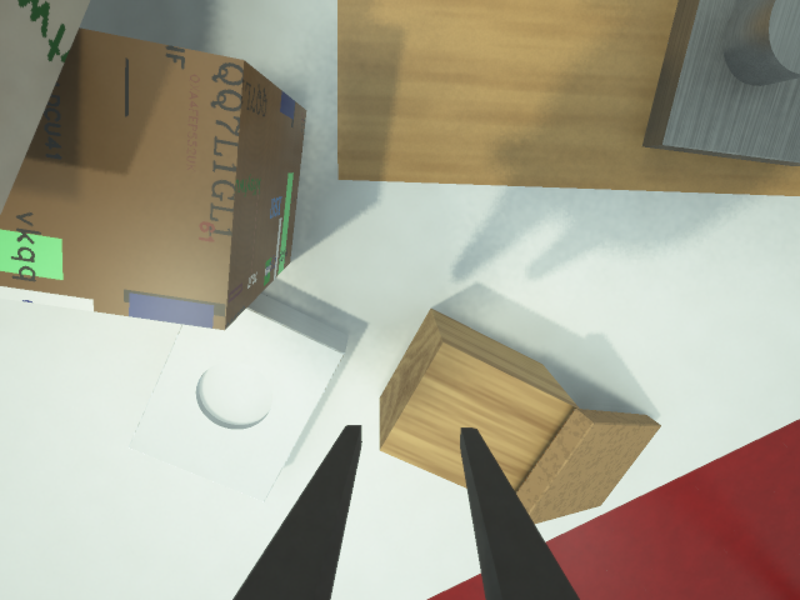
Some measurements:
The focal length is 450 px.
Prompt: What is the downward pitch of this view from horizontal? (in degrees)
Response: 74 deg

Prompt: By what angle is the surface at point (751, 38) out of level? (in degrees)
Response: 90 deg

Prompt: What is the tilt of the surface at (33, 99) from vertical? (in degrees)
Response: 0 deg

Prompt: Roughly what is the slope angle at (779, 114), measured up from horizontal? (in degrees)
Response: 0 deg

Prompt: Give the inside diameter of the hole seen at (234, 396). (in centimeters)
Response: 2.8cm

